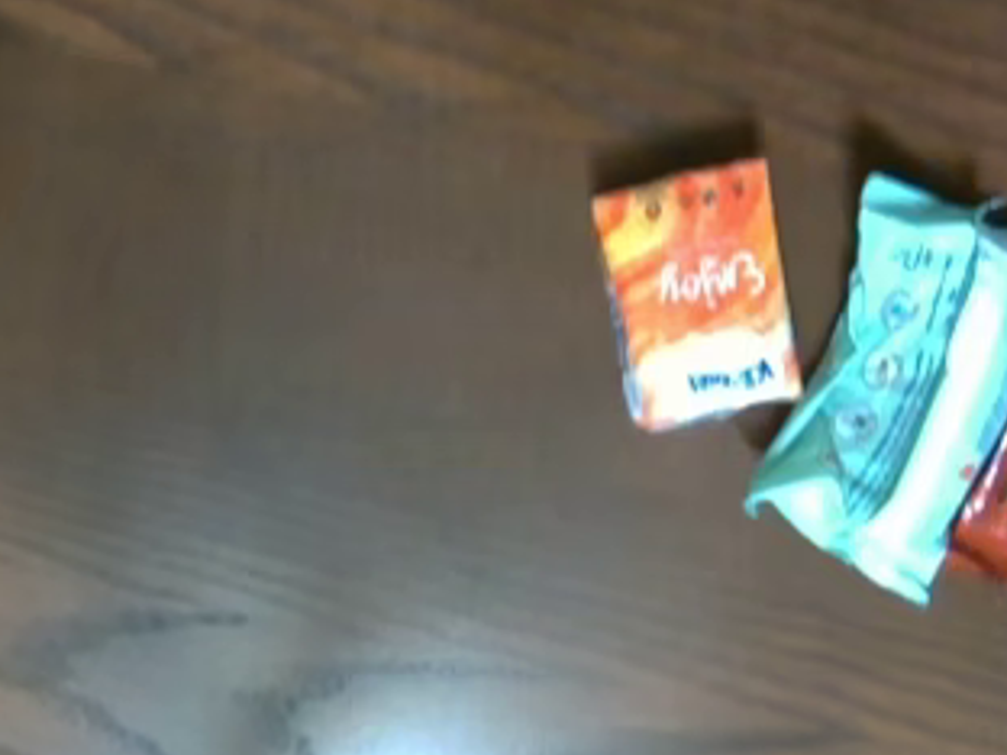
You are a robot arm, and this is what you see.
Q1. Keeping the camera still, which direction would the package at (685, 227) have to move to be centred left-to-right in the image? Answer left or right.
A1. left

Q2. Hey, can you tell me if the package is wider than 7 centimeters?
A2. no

